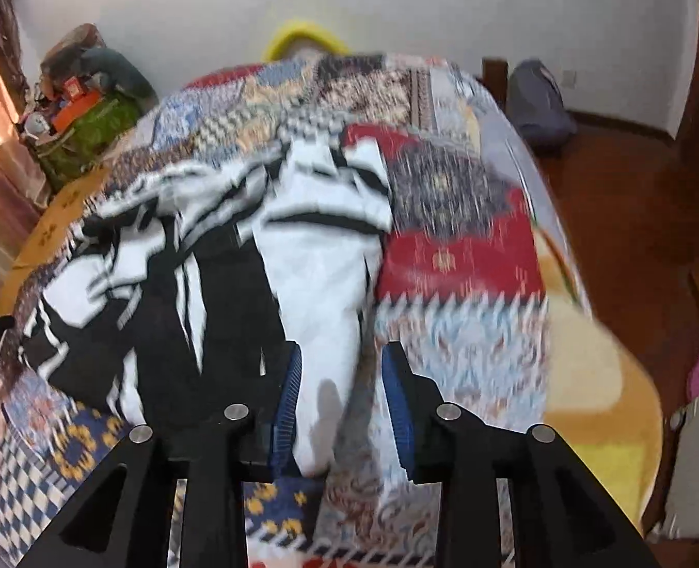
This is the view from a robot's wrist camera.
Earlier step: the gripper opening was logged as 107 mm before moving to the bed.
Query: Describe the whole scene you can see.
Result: A black-and-white piece of fabric, which looks like a garment, lies on a bed covered with a colourful patchwork-patterned cloth. Your two gripper jaws are in the foreground, and a pile of mixed items sits by the far left side of the bed. Behind the bed are a pale wall, a dark grey bag-like object and a reddish-brown floor.
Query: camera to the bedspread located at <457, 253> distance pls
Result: Approximately 200 millimetres.
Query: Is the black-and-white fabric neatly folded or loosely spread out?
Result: Loosely spread out and wrinkled
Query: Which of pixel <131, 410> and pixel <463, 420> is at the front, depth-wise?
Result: Pixel <463, 420>.
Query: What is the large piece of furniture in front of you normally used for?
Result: Sleeping or resting
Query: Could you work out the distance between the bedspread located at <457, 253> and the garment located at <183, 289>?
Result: Approximately 199 millimetres.
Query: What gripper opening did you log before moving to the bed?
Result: The gripper opening was logged as 107 mm.
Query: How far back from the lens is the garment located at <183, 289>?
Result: Approximately 221 millimetres.
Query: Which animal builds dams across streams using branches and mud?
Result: Beavers build dams across streams using branches and mud.
